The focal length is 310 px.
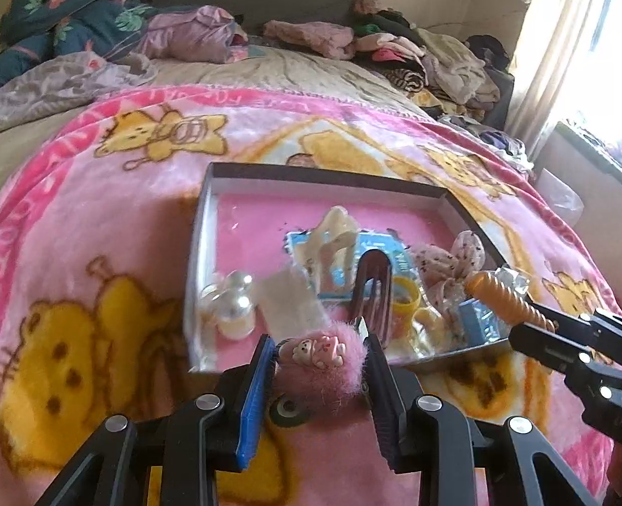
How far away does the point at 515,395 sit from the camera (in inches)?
8.60

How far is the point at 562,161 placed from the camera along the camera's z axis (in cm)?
130.4

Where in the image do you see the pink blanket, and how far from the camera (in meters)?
(66, 231), 0.232 meters

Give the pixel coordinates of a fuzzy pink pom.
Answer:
(323, 365)

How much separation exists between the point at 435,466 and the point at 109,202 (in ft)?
1.122

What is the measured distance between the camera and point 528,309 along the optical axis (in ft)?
0.482

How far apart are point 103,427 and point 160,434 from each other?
0.053 ft

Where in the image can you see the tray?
(204,231)

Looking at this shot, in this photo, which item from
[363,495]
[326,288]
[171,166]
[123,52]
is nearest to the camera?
[363,495]

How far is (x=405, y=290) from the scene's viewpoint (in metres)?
0.257

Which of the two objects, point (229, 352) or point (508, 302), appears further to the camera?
point (229, 352)

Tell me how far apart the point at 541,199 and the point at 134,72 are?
1.127 meters

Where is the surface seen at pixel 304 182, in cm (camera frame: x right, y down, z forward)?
(-0.7, -7.8, 33.9)

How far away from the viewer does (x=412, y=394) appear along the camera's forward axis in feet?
0.264

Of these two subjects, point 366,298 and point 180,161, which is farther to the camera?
point 180,161

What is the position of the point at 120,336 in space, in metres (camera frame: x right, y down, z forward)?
(-0.133, 0.056, 0.180)

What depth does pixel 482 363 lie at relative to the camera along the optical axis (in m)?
0.233

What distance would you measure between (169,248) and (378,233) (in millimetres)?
211

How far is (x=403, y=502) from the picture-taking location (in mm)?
145

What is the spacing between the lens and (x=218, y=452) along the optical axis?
6.2 centimetres
